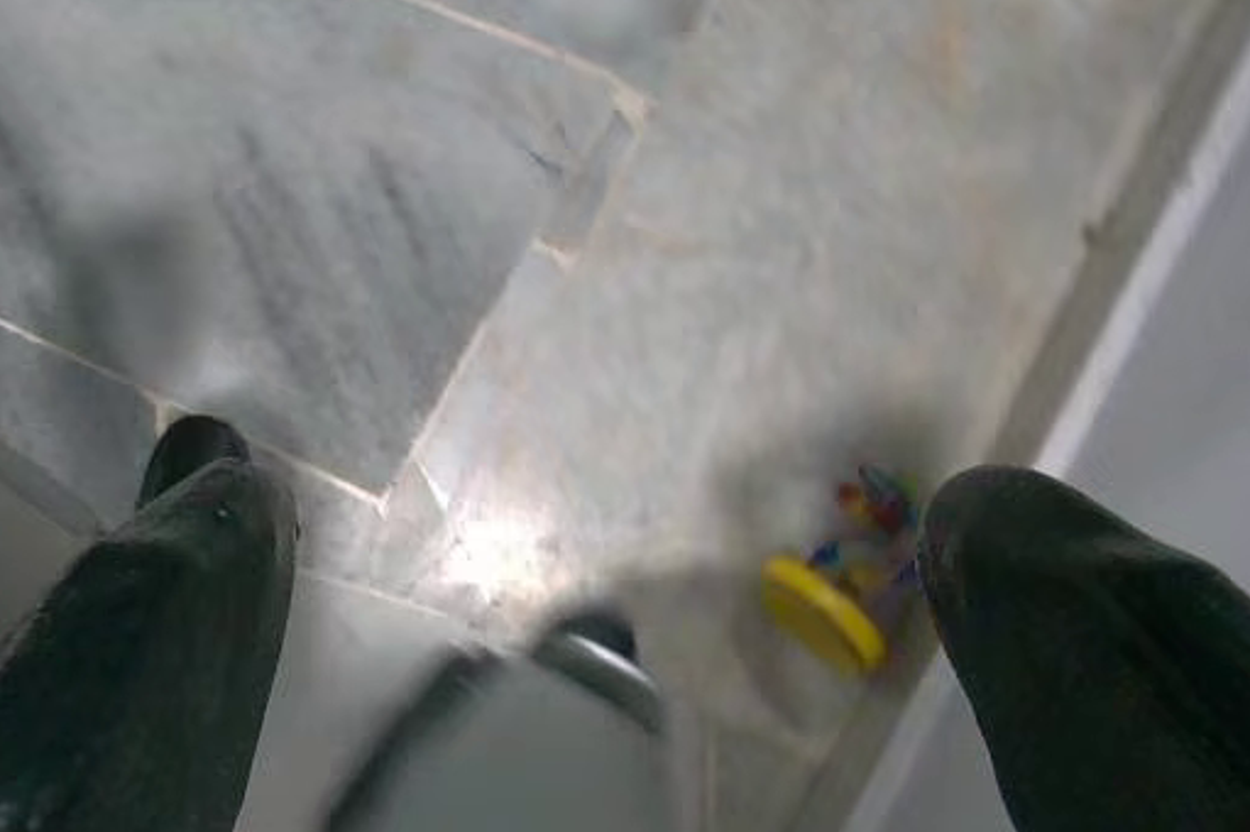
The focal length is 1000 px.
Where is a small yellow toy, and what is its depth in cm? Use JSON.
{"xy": [830, 598], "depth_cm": 55.7}
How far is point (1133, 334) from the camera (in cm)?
53.7
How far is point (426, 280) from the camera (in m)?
0.648
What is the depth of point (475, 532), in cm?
64.0
